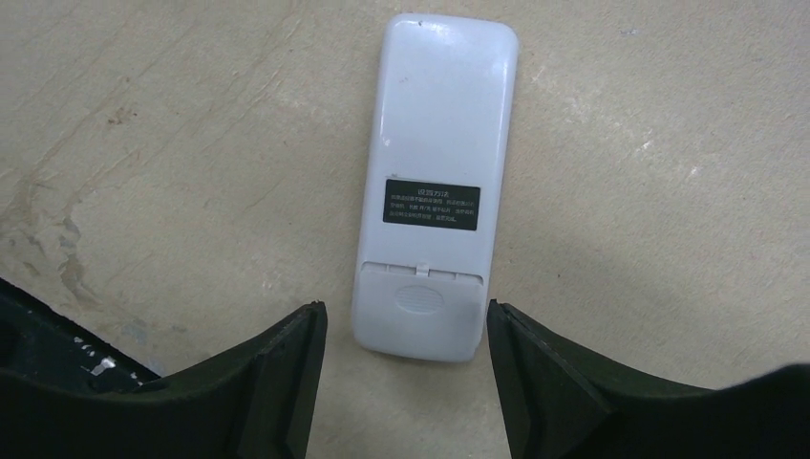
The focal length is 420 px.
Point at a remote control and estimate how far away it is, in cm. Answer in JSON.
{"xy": [435, 182], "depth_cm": 16.2}
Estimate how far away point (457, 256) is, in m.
0.164
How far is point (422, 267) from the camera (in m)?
0.163
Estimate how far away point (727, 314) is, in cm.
17.9
